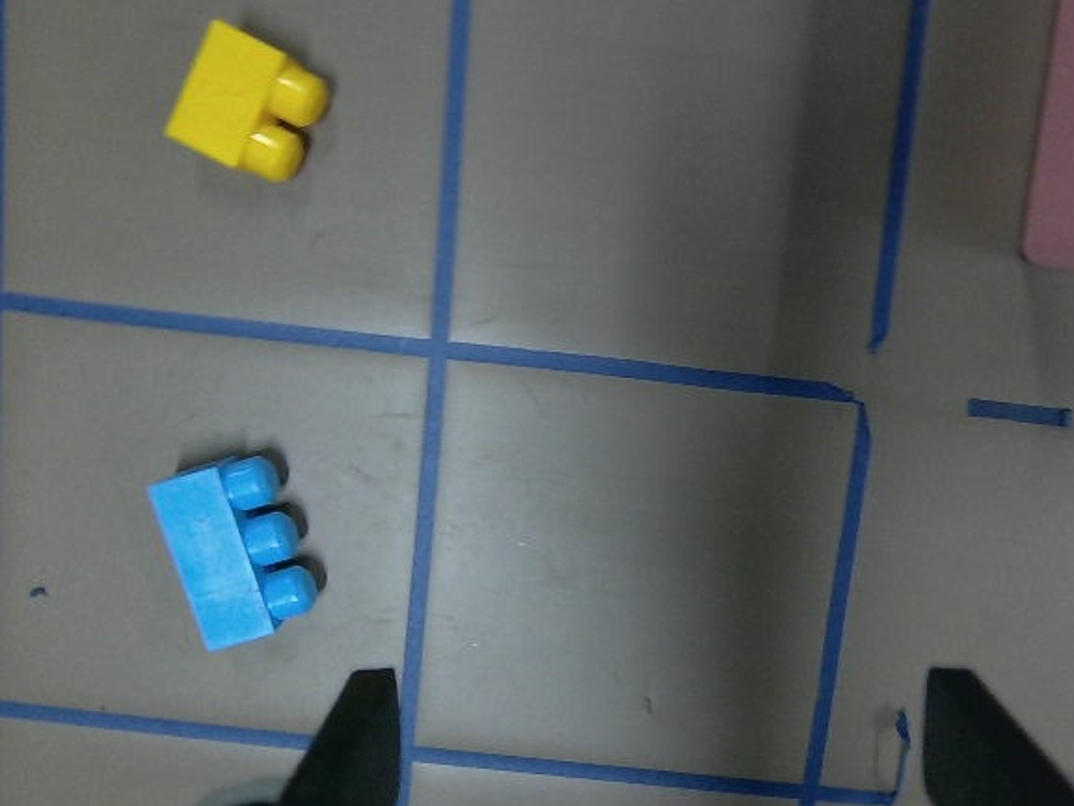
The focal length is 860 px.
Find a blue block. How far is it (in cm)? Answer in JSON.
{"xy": [229, 550], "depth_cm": 45.5}
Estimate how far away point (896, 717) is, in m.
0.508
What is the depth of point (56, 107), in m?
0.453
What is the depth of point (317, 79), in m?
0.437
